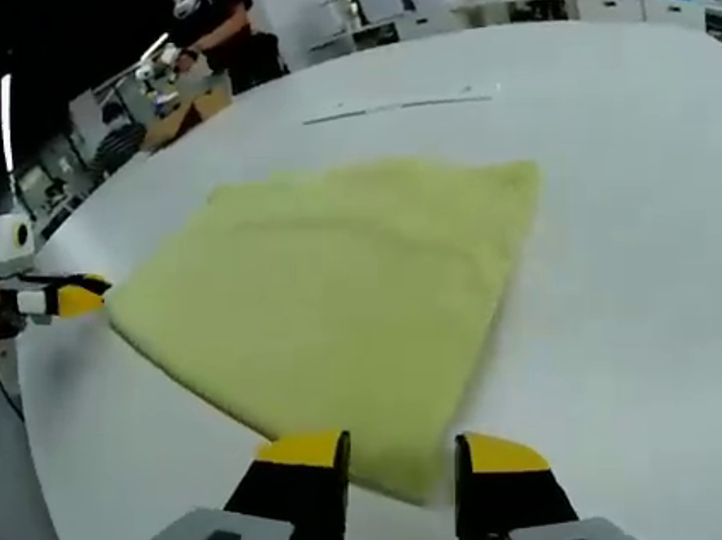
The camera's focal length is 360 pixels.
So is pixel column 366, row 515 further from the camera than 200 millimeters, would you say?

No

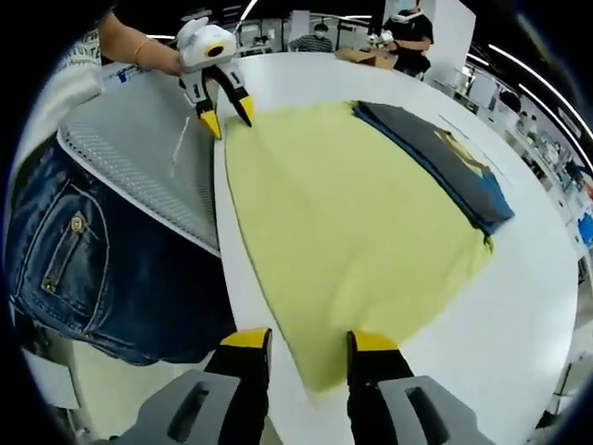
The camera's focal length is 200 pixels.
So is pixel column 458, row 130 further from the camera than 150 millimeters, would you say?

Yes

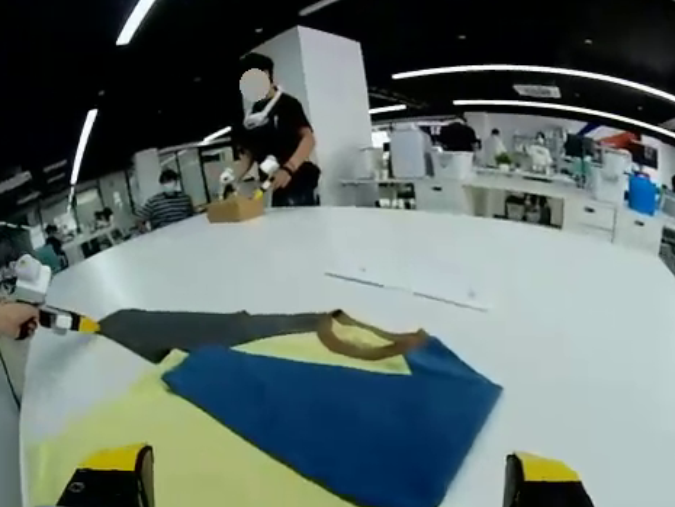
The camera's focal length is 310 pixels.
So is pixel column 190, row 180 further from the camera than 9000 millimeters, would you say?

No

